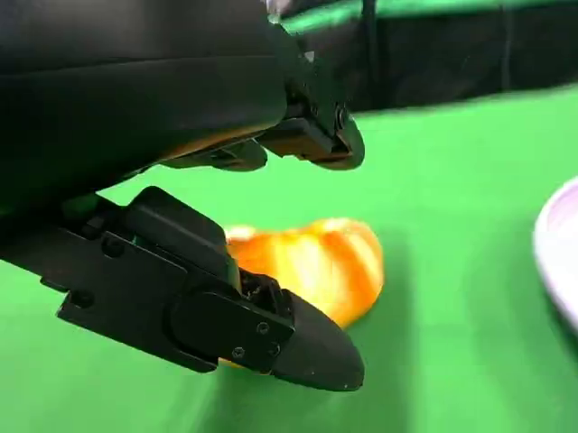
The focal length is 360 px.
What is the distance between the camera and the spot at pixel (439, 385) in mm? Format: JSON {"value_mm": 139}
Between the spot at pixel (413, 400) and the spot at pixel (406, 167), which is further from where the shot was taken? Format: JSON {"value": "spot at pixel (406, 167)"}
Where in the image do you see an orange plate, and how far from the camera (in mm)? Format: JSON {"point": null, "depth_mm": null}
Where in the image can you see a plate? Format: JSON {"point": [562, 262]}
